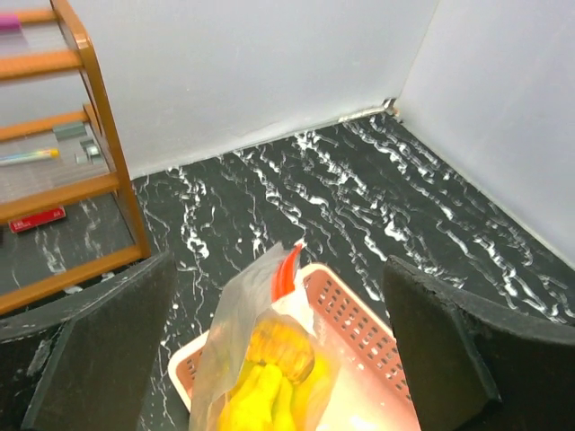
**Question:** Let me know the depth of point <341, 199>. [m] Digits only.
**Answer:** 0.622

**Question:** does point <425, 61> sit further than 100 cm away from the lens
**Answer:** no

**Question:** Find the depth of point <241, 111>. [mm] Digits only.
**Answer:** 652

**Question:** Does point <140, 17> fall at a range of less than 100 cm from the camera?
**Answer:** yes

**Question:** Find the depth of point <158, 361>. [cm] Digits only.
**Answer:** 41.2

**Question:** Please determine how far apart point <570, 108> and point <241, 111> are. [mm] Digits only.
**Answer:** 552

